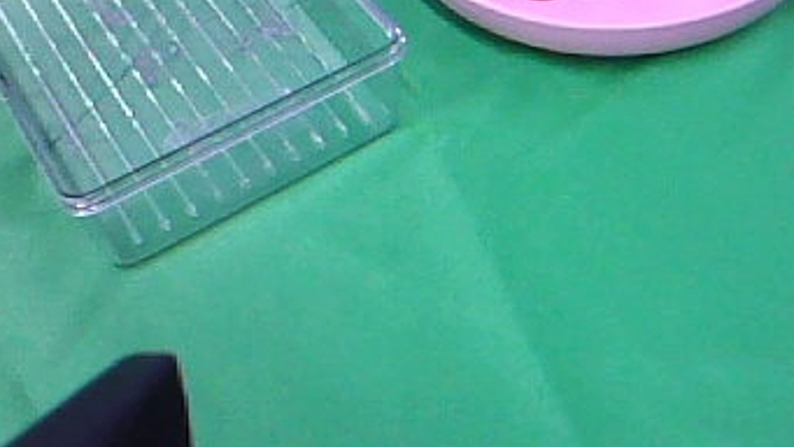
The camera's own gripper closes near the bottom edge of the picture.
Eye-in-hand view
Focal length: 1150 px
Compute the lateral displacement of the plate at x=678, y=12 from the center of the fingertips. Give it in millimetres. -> Right by 71mm.
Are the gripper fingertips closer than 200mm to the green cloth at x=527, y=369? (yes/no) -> No.
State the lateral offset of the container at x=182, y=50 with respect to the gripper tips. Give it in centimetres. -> Left by 14.3cm.
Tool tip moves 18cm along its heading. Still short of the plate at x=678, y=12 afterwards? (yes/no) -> Yes.
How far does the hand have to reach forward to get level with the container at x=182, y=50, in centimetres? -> ~37.6cm.
